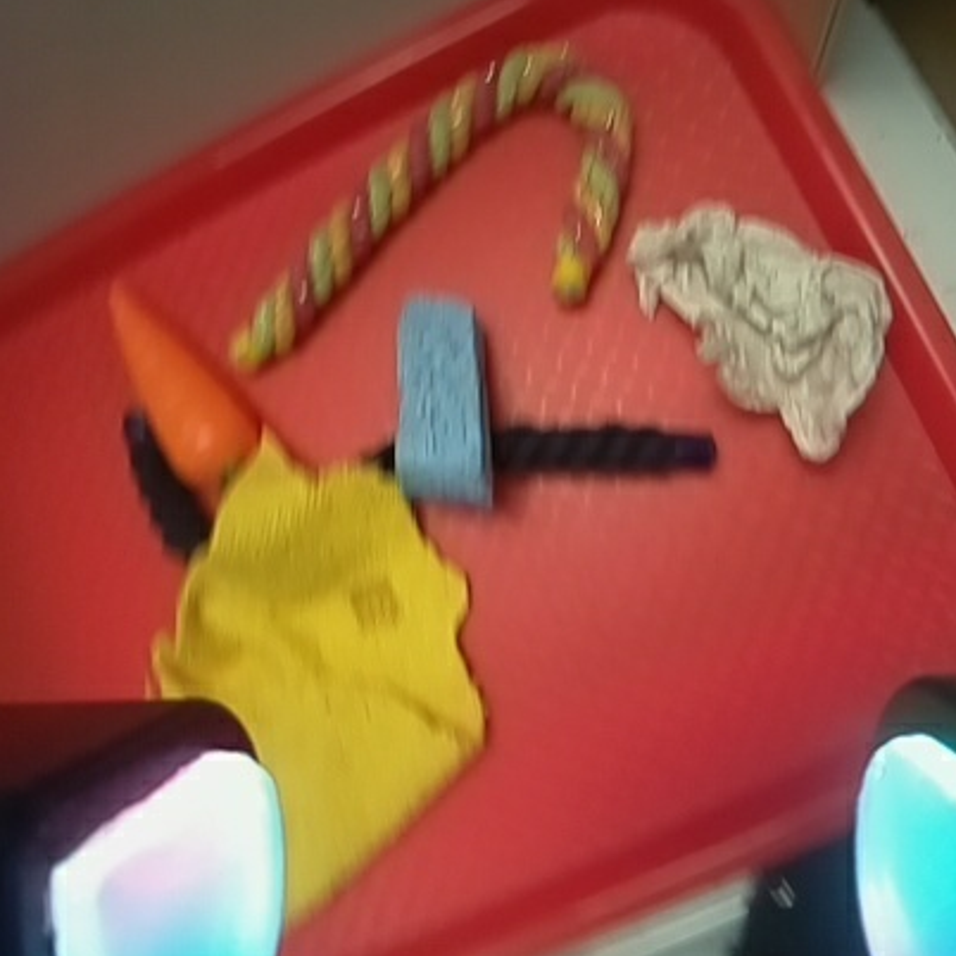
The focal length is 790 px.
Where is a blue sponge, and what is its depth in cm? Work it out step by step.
Position in the image: (445, 426)
Endpoints: (400, 401), (486, 401)
Apparent span = 486 - 400 = 86 px
Physical span ≈ 2.7 cm
Depth = focal length × physical span / apparent span = 790 × 2.7 / 86 = 24.8 cm
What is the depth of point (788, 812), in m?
0.24
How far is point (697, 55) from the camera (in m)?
0.28
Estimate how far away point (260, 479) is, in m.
0.25
